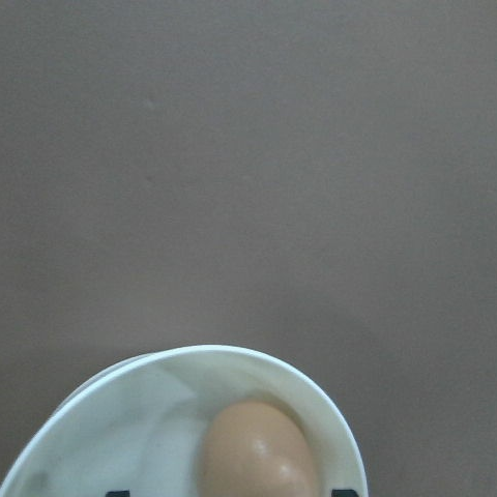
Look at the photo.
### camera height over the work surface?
About 0.182 meters.

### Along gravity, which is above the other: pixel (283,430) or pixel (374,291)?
Pixel (283,430).

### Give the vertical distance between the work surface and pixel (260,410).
About 0.025 meters.

